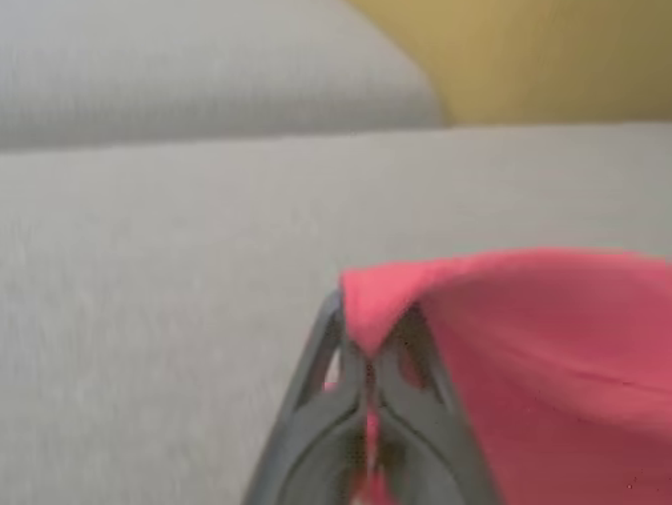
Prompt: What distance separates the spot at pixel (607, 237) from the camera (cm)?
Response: 37.0

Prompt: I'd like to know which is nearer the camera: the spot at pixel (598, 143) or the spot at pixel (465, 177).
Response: spot at pixel (465, 177)

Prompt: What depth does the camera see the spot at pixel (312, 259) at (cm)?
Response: 31.4

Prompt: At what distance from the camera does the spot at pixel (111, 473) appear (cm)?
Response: 21.1

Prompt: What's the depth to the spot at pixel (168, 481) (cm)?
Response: 21.1

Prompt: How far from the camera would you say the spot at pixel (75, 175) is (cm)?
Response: 35.9

